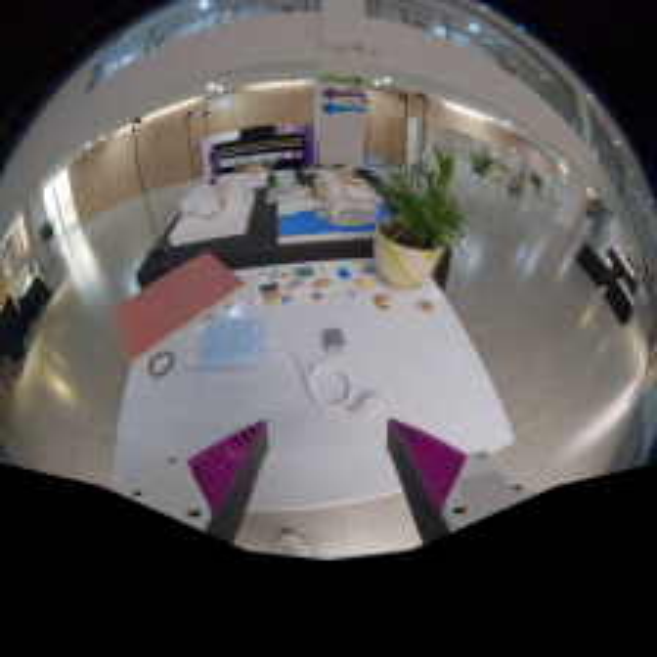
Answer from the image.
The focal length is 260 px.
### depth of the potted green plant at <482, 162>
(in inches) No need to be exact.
141 inches.

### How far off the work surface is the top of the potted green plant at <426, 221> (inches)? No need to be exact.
13 inches.

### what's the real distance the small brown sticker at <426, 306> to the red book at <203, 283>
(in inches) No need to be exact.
24 inches.

